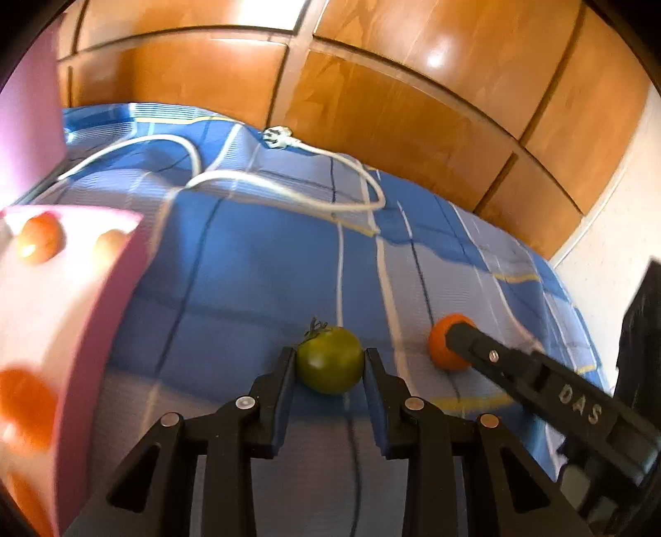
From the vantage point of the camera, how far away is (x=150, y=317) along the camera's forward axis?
0.113 m

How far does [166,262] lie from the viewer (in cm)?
13.7

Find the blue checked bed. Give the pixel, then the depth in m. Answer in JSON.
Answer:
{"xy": [247, 289], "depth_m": 0.147}

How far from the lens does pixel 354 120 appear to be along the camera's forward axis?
294 millimetres

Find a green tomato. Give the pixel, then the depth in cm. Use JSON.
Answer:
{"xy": [330, 365], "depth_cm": 10.7}

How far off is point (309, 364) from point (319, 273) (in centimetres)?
7.8

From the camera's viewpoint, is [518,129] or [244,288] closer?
[244,288]

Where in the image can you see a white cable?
(289, 194)

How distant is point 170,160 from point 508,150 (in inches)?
19.87

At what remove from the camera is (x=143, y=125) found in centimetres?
22.3

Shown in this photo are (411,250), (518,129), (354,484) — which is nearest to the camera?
(354,484)

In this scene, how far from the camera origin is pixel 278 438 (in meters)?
0.068

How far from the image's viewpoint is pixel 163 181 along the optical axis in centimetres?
15.9

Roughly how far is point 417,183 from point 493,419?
0.390 meters

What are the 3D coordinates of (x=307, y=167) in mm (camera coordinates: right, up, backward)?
(-23, 130, -254)

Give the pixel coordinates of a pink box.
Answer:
(83,314)

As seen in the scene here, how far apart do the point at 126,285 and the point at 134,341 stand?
30mm

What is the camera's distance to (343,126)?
0.300m

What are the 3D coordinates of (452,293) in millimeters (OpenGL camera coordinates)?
(118, -6, -218)

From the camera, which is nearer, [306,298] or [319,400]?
[319,400]

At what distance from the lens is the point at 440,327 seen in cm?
15.5
